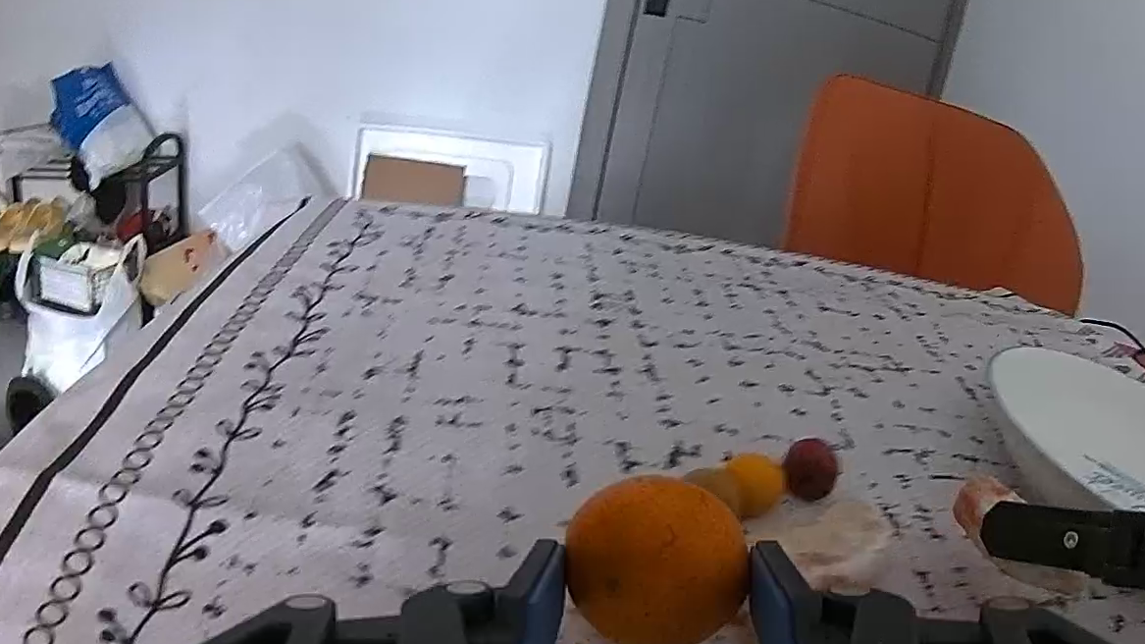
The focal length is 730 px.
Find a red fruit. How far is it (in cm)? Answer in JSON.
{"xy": [812, 461], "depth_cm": 28.3}
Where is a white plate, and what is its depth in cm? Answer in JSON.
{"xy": [1090, 439], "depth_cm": 38.1}
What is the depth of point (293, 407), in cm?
26.0
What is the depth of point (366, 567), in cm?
20.4
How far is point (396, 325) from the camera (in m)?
0.342
